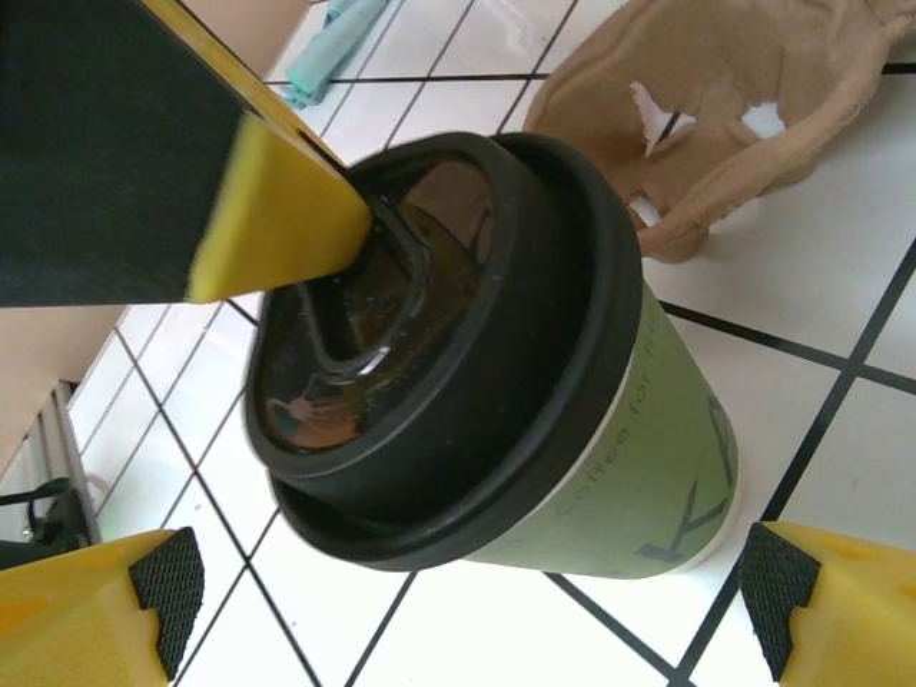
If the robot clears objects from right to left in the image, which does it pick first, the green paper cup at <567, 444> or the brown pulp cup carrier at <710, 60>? the brown pulp cup carrier
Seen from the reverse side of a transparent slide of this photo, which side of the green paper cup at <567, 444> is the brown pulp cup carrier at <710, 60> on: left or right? left
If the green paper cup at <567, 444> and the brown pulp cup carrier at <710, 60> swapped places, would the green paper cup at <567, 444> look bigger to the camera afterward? no
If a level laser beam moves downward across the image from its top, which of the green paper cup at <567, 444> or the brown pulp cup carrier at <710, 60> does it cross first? the brown pulp cup carrier
